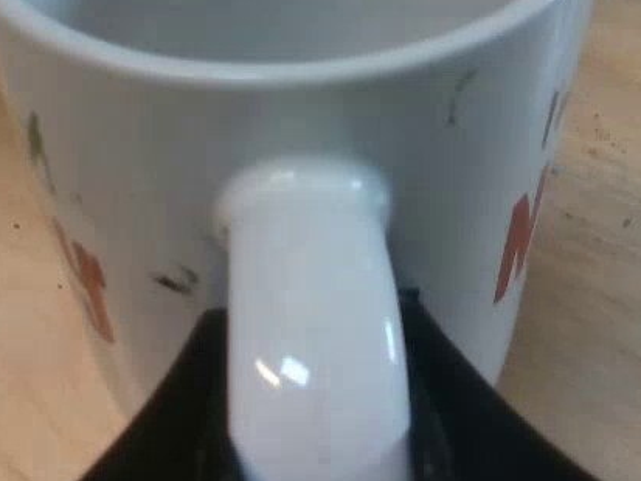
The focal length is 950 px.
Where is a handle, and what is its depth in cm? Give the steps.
Location: (317, 349)
Endpoints: (229, 342), (401, 333)
Span in the image = √((401 - 229)² + (342 - 333)²) = 172 px
True span ≈ 1.6 cm
Distance = focal length · true span / span in the image = 950 · 1.6 / 172 = 8.8 cm
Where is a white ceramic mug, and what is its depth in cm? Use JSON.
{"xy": [283, 2], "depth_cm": 17.4}
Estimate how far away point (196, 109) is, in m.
0.097
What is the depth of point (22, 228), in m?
0.272
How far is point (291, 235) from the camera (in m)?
0.095
